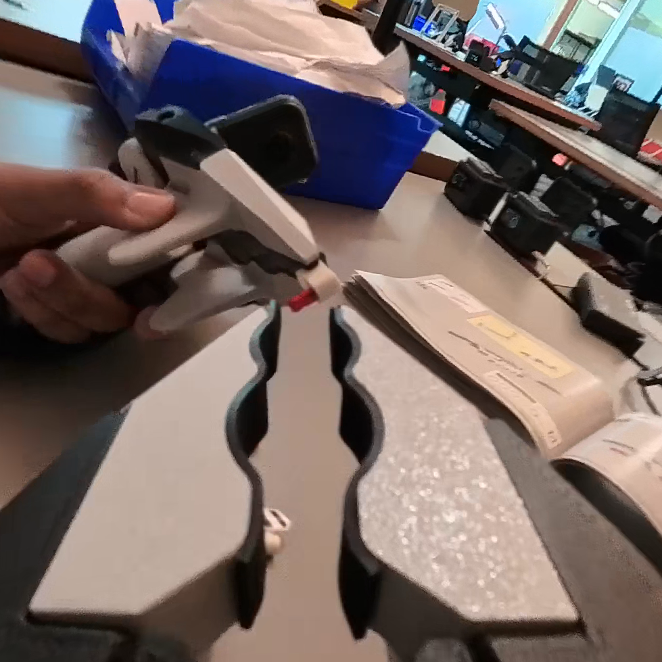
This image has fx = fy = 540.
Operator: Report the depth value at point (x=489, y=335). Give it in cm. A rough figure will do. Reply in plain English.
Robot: By my estimate, point (x=489, y=335) is 42 cm from the camera.
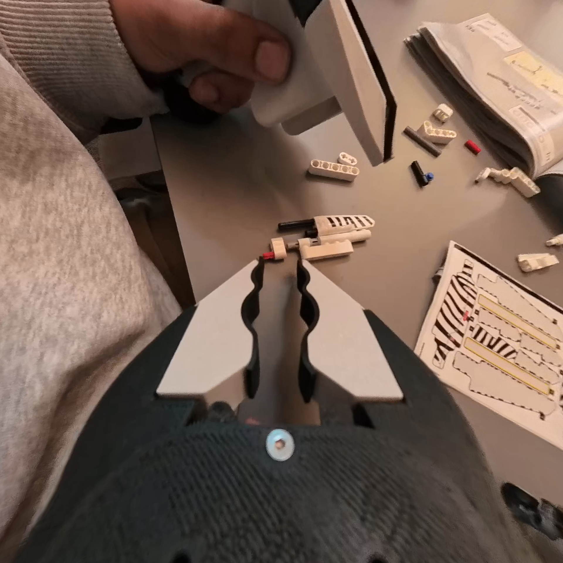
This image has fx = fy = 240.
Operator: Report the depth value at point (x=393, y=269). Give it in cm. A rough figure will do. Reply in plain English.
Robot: By my estimate, point (x=393, y=269) is 18 cm from the camera.
